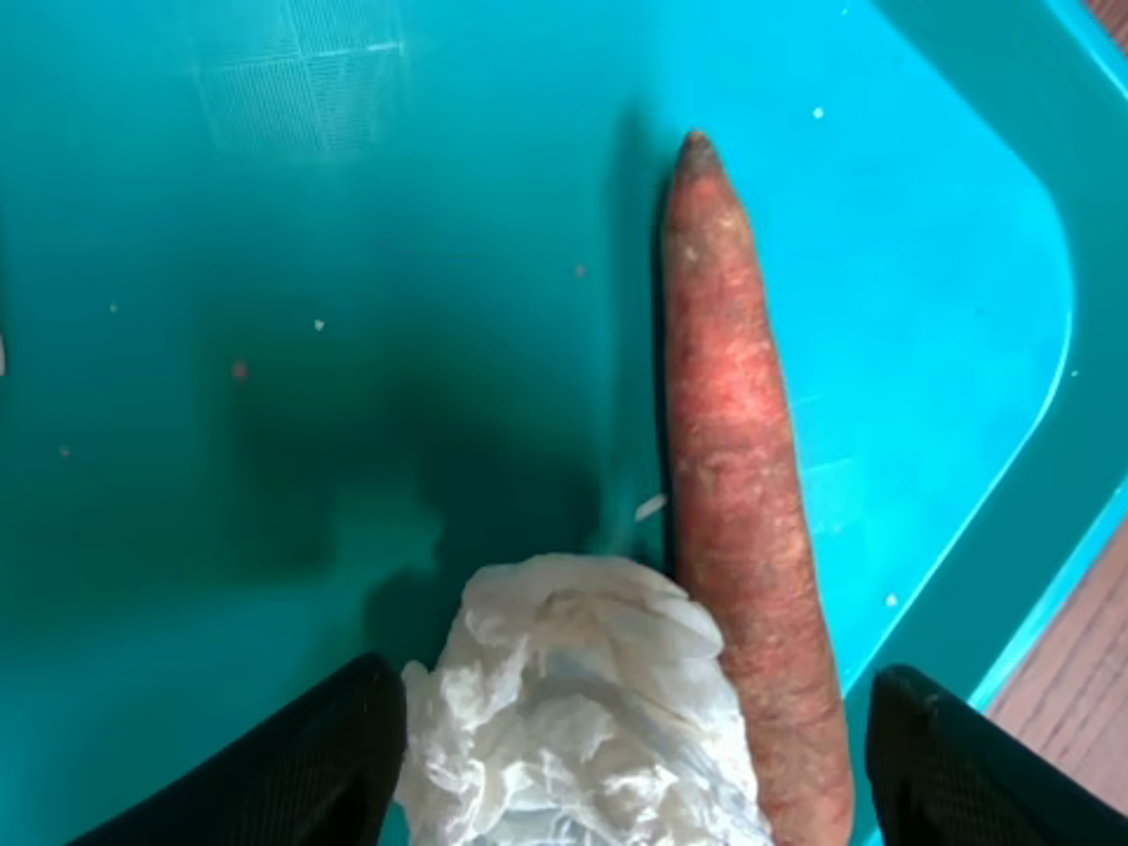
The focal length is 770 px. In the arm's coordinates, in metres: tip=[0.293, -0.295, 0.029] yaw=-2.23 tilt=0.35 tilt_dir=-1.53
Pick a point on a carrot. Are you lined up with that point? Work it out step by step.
Carrot: pixel (734, 471)
Spot straight below the gripper: (631, 695)
Error right in the image ≈ 0.021 m
Error up in the image ≈ 0.022 m
Image right, in the arm's axes = (cos(yaw), sin(yaw)) = (cos(-2.23), sin(-2.23)) = (-0.612, -0.790)
Image up, in the arm's axes = (-sin(yaw), cos(yaw)) = (0.790, -0.612)
Move = error right · image right + error up · image up = 0.021 · (-0.612, -0.790) + 0.022 · (0.790, -0.612) = (0.005, -0.030) m
New position = tip + move = (0.293, -0.295) + (0.005, -0.030) = (0.298, -0.325) m
Length of the move = √(0.005² + (-0.030)²) = 0.030 m
Lined up (within 0.02 m)? 0.030 ≥ 0.02, so no
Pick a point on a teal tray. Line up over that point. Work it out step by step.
Teal tray: pixel (285, 210)
Spot straight below the gripper: (631, 695)
Error right in the image ≈ -0.040 m
Error up in the image ≈ 0.059 m
Image right, in the arm's axes = (cos(yaw), sin(yaw)) = (cos(-2.23), sin(-2.23)) = (-0.612, -0.790)
Image up, in the arm's axes = (-sin(yaw), cos(yaw)) = (0.790, -0.612)
Move = error right · image right + error up · image up = -0.040 · (-0.612, -0.790) + 0.059 · (0.790, -0.612) = (0.071, -0.005) m
New position = tip + move = (0.293, -0.295) + (0.071, -0.005) = (0.364, -0.300) m
Length of the move = √(0.071² + (-0.005)²) = 0.071 m
Lined up before the move (within 0.02 m)? 0.071 ≥ 0.02, so no
